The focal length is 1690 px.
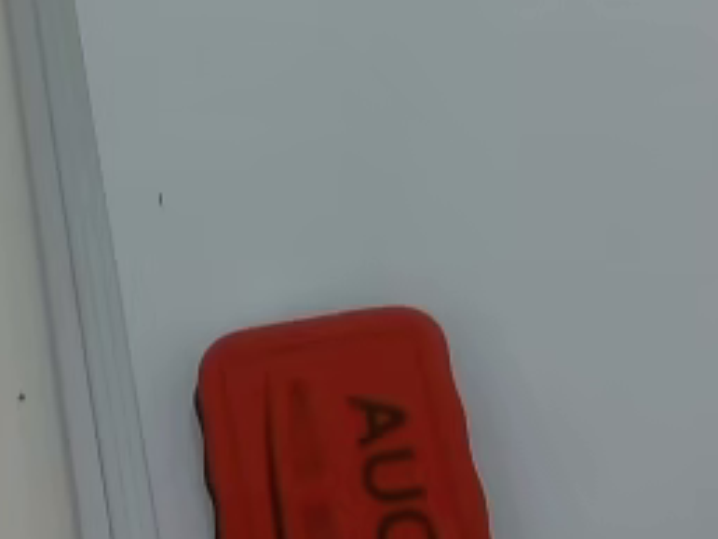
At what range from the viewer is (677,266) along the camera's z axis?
0.397 m

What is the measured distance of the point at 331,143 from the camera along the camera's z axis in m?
0.399

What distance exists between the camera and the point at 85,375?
37.8cm

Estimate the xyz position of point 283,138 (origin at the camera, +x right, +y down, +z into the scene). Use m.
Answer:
(-0.017, -0.031, 0.398)

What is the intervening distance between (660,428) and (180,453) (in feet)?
0.342

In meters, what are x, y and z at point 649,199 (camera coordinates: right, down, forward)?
(0.066, -0.016, 0.401)

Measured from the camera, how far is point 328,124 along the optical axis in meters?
0.400

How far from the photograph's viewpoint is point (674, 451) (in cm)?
38.4

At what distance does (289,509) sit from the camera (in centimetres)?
34.4

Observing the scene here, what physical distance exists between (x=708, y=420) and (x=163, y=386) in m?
0.118

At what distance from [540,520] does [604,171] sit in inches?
3.24

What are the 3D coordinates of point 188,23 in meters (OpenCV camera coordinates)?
(-0.040, -0.059, 0.403)

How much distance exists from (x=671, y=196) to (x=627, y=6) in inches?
1.91

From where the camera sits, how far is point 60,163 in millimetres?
390

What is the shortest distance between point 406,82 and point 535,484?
9.7 cm

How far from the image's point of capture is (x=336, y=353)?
0.355m

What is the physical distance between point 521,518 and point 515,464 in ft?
0.037

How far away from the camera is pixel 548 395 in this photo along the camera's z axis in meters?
0.386
